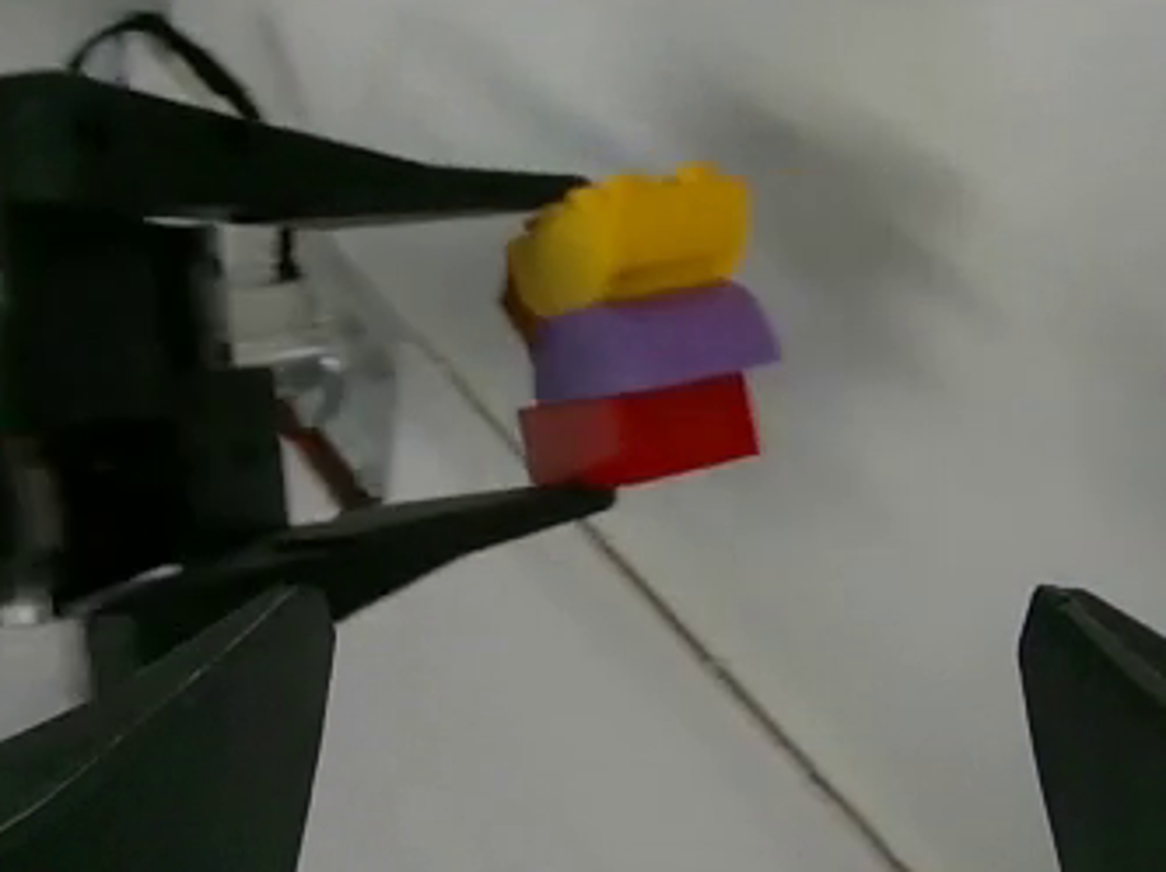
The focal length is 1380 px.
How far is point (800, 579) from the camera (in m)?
0.41
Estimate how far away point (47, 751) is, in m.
0.10
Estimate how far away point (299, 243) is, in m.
0.67
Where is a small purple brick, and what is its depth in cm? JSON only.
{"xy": [618, 348], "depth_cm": 27.6}
